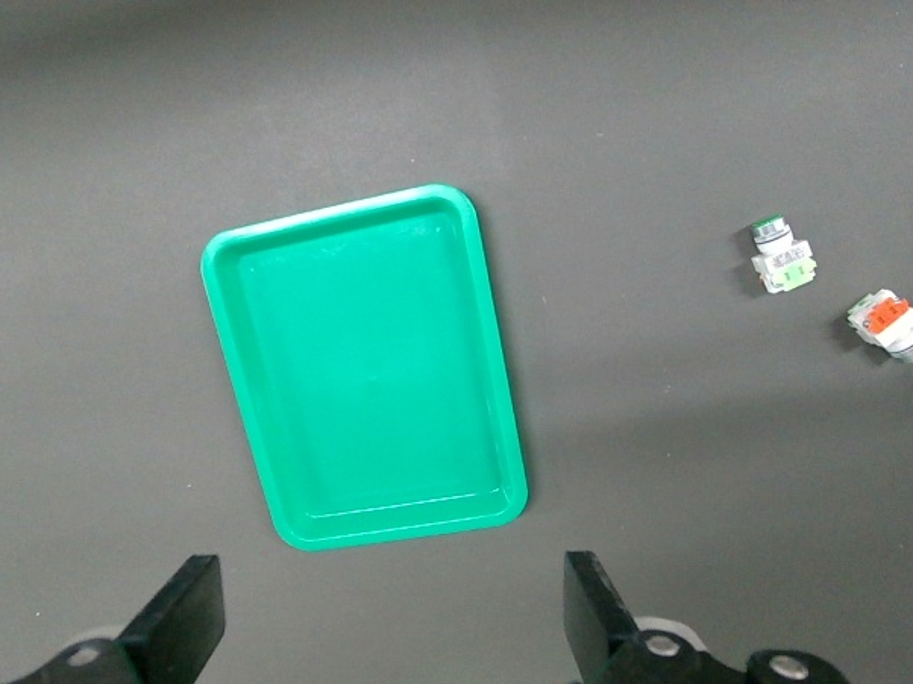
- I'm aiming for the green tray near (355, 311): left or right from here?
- Left for the green tray near (355, 311).
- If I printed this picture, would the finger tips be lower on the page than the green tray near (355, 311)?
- Yes.
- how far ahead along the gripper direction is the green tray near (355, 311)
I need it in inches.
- 16.5 inches in the pointing direction.
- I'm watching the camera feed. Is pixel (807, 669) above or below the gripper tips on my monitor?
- Pixel (807, 669) appears below the gripper tips in the photo.
